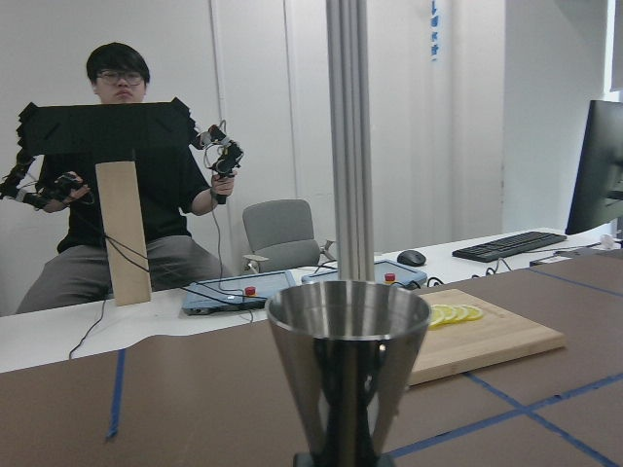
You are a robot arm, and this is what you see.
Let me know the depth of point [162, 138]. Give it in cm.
123.6 cm
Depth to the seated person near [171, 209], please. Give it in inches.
66.8 in
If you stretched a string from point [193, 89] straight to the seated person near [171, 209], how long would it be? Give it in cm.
106.5 cm
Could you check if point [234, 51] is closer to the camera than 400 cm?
yes
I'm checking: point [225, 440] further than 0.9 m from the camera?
no
